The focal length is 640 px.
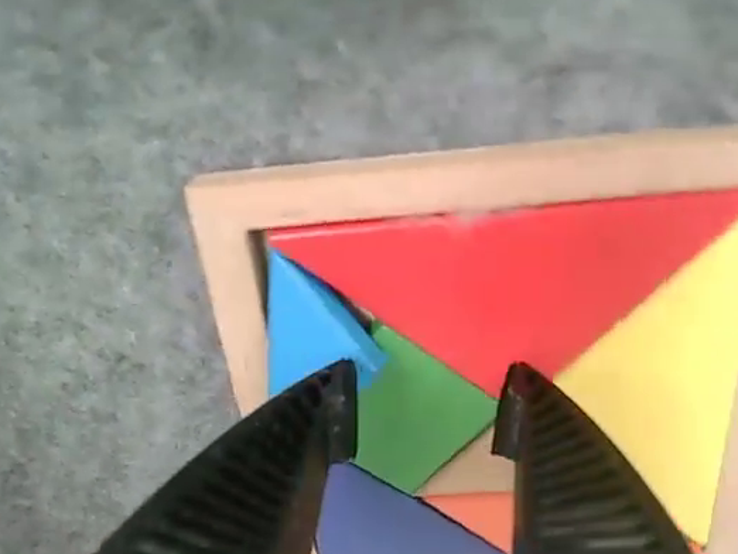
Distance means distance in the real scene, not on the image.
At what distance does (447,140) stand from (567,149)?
25mm

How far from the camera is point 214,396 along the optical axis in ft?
0.543

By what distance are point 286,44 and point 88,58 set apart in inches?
1.53

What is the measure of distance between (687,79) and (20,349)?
163 mm

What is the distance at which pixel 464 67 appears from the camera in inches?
5.15

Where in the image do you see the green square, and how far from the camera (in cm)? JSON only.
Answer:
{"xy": [416, 424], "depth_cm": 15.9}

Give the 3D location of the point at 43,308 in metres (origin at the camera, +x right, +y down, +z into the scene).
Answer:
(-0.076, 0.007, 0.153)

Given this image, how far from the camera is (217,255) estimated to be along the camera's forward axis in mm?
139

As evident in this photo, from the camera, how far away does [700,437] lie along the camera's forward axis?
0.164 m

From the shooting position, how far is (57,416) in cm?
16.7

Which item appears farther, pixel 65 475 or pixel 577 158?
pixel 65 475

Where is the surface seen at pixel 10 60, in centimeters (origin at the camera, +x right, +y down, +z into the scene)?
(-7.0, -4.2, 12.8)

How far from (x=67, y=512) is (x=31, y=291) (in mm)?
69

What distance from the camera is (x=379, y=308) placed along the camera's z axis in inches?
5.63

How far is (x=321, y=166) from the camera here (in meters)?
0.135

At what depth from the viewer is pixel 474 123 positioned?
13.6 cm

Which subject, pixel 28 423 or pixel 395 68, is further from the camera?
pixel 28 423
